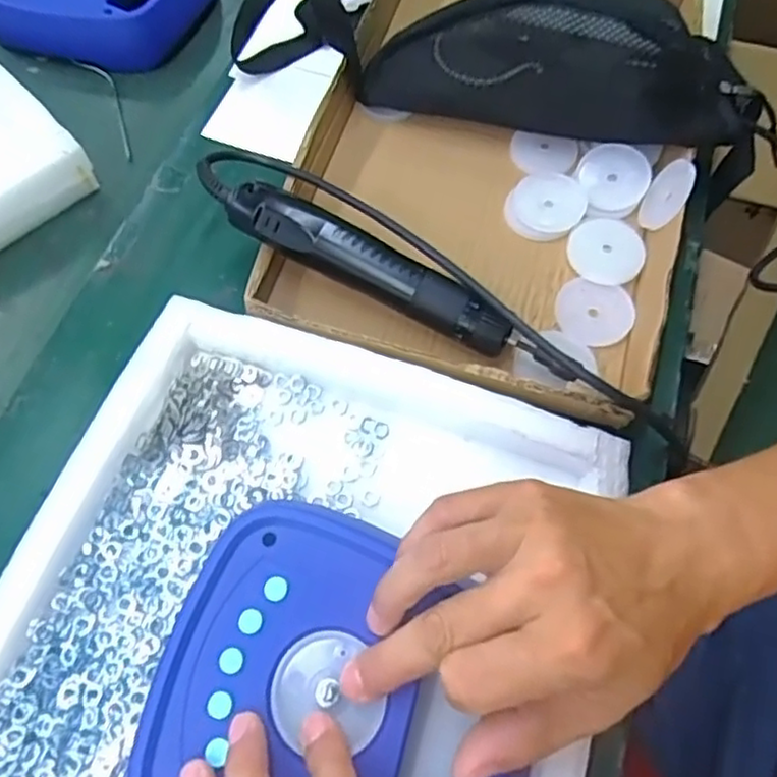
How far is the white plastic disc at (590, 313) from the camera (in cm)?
46.5
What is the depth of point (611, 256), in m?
0.48
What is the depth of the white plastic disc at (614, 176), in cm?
50.6
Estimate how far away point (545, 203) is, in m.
0.50
